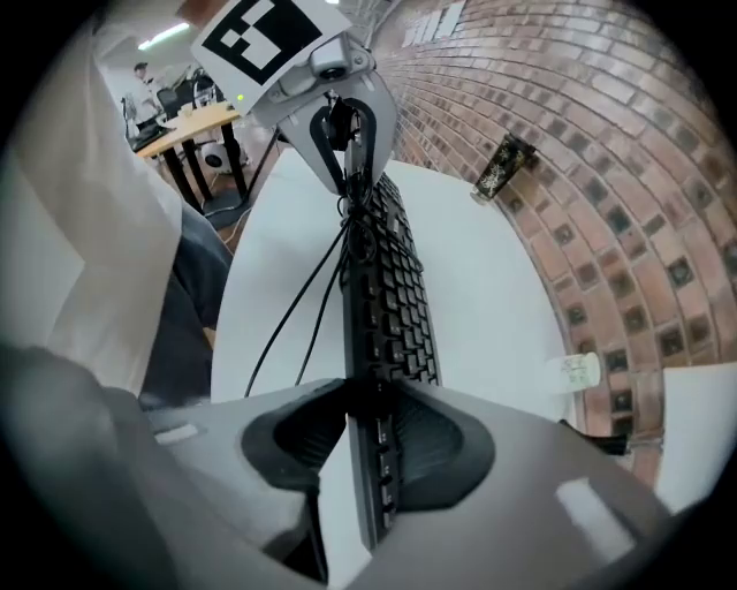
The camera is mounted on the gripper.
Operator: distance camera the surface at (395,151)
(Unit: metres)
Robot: 1.18 metres
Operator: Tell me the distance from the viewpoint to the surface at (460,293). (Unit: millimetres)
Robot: 246 millimetres
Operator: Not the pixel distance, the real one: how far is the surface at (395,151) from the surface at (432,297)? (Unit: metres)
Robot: 1.50 metres
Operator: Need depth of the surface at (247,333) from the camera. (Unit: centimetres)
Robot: 16 centimetres
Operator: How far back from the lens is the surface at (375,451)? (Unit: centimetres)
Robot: 9 centimetres
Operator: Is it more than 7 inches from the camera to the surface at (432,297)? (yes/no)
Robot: yes
